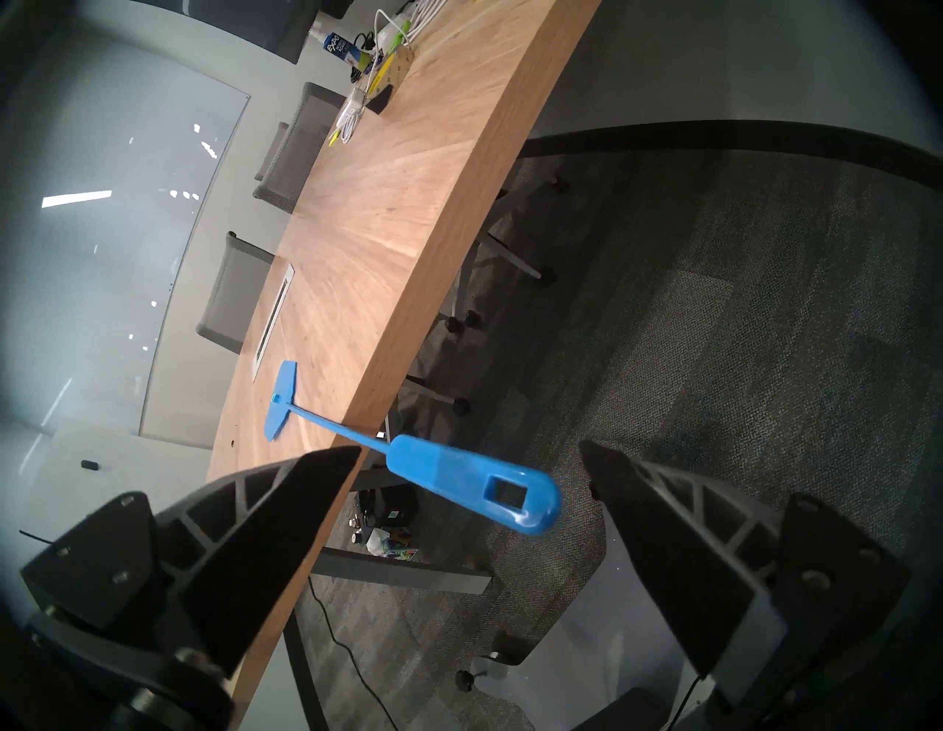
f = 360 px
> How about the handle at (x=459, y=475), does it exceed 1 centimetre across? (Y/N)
Y.
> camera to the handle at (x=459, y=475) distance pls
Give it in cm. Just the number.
14.9
